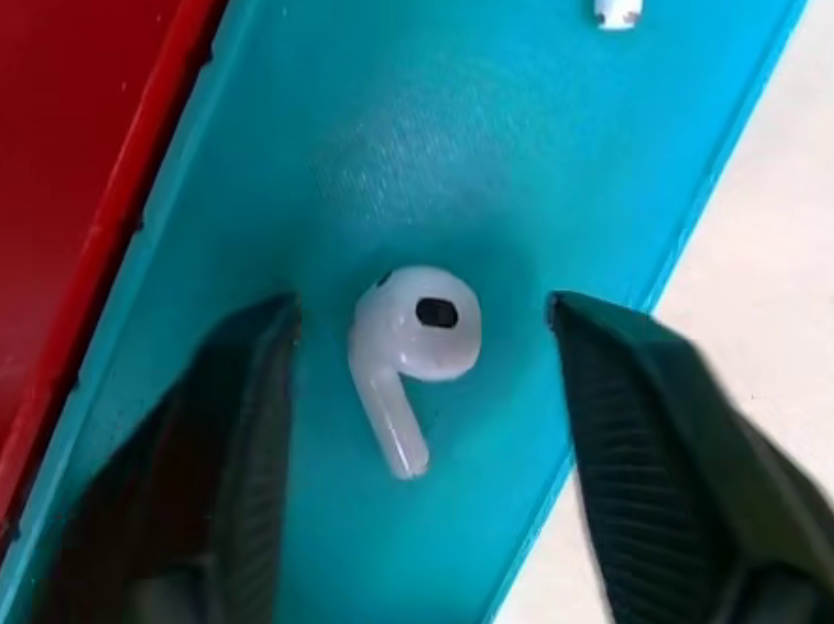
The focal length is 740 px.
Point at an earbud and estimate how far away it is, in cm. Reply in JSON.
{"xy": [411, 355], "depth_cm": 10.0}
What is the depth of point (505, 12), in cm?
10.3
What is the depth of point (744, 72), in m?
0.118
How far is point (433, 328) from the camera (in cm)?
10.1
